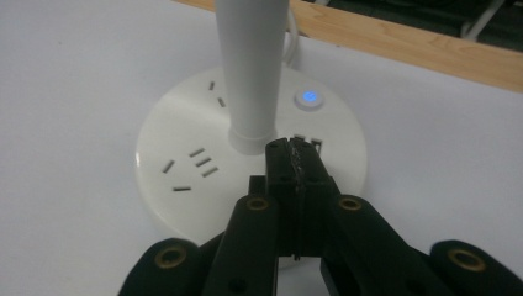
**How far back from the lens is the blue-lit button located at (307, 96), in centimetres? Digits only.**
15.0

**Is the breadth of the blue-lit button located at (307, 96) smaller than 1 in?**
Yes

